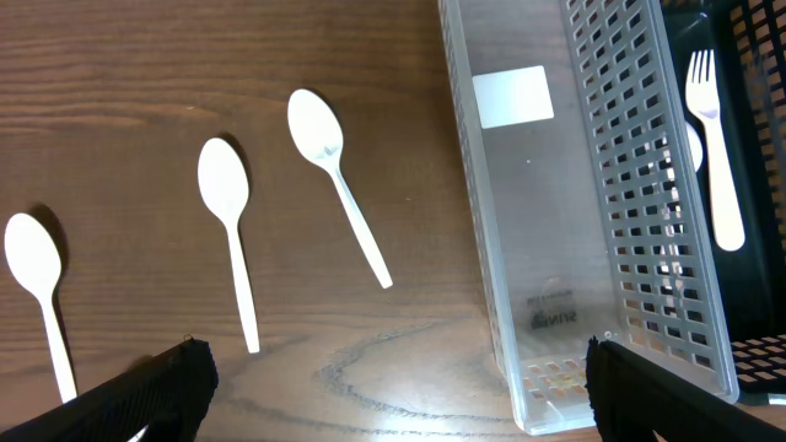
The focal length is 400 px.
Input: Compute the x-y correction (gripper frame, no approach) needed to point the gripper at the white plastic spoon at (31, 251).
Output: 0.283m left, 0.084m down
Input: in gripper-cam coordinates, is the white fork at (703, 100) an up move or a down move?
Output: up
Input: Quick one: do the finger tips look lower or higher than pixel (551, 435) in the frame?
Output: higher
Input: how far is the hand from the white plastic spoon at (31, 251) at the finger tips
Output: approx. 0.353m
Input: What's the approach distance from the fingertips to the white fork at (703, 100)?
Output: approx. 0.257m
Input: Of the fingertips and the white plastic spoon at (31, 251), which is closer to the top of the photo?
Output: the white plastic spoon at (31, 251)
